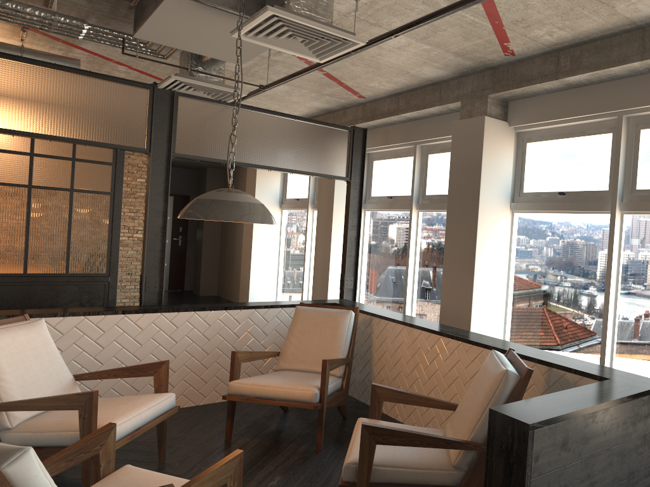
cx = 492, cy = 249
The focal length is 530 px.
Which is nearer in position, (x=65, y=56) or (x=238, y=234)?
(x=65, y=56)

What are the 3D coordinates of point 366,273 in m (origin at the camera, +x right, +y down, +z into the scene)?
(-1.69, 0.33, 7.10)

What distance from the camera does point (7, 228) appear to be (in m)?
4.89

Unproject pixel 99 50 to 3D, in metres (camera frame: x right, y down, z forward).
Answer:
(-3.74, -1.88, 5.01)

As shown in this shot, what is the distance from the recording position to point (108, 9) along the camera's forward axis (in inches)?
157

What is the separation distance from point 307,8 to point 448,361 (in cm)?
254

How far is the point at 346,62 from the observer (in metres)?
4.88

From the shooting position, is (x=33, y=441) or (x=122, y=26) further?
(x=122, y=26)

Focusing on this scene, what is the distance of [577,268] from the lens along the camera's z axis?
4.58 meters

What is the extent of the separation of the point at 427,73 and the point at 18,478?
14.3 feet

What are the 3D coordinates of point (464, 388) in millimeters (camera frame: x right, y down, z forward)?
(-200, 1008, 3809)

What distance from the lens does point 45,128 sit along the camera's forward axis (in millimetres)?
4231

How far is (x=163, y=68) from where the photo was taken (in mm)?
5484

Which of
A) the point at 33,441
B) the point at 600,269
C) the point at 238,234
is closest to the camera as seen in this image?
the point at 33,441

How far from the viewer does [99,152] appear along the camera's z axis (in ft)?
17.5

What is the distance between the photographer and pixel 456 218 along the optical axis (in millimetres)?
5023

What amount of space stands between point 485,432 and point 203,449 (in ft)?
7.11

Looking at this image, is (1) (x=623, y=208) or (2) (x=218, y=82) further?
(2) (x=218, y=82)

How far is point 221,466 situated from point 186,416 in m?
2.60

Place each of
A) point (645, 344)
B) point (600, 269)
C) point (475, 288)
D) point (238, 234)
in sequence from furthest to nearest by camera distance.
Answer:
point (238, 234)
point (475, 288)
point (600, 269)
point (645, 344)

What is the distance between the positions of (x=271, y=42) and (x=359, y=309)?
2.42 metres

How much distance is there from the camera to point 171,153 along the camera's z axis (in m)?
4.81

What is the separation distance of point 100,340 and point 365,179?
379cm
